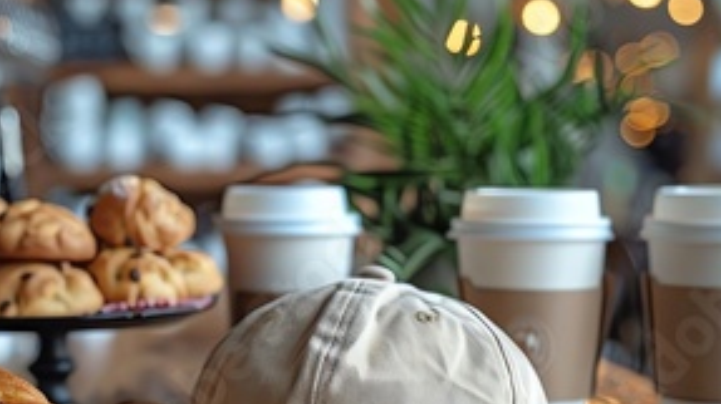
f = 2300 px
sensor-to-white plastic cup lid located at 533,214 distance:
4.4 feet
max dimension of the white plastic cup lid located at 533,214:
0.3 feet
